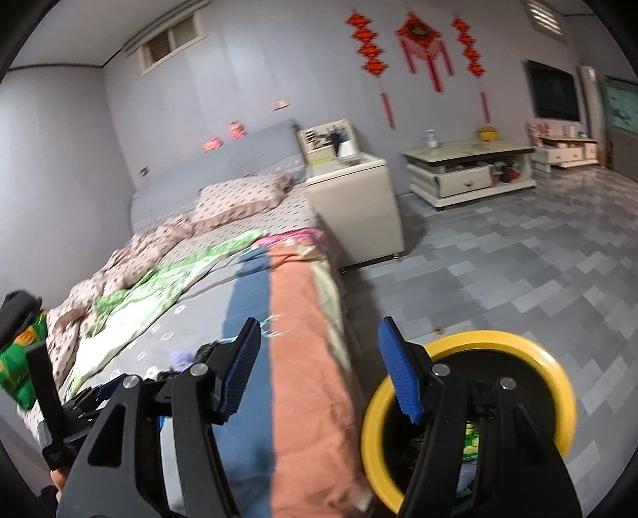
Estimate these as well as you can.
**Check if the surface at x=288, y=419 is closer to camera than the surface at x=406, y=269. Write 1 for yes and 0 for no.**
1

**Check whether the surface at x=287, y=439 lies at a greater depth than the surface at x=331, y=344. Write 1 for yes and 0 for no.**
0

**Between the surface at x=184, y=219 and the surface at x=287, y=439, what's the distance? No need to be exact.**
198 centimetres

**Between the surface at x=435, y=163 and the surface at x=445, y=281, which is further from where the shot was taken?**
the surface at x=435, y=163

